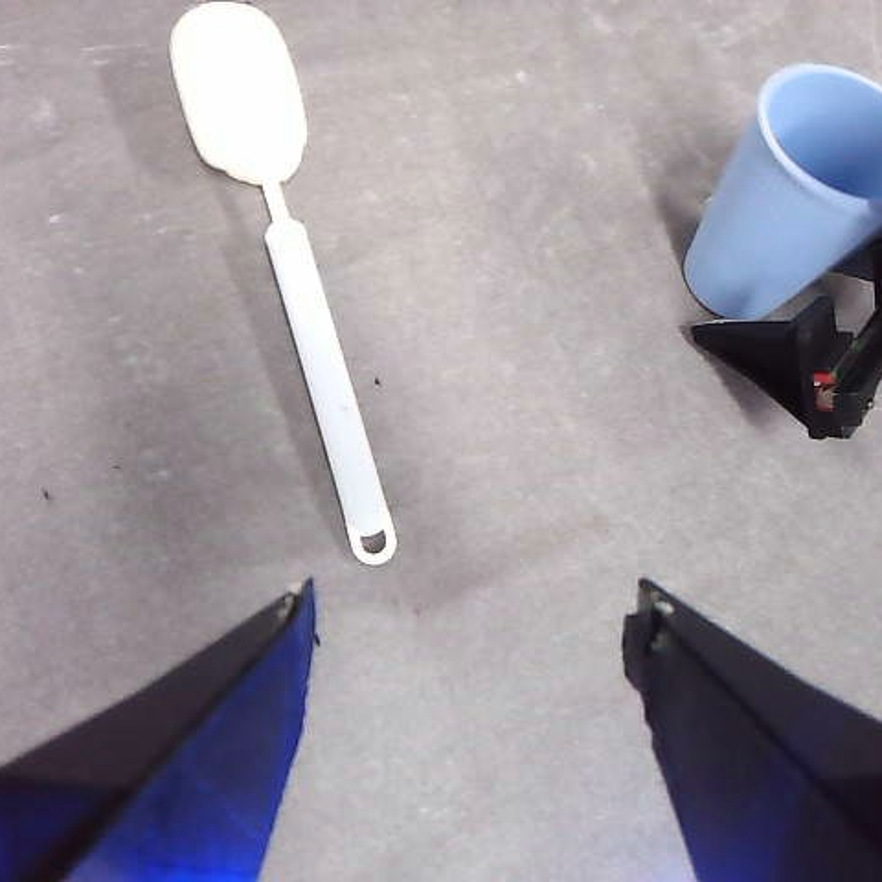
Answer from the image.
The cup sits 31cm from the gripper's fingertips.
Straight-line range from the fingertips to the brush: 28cm.
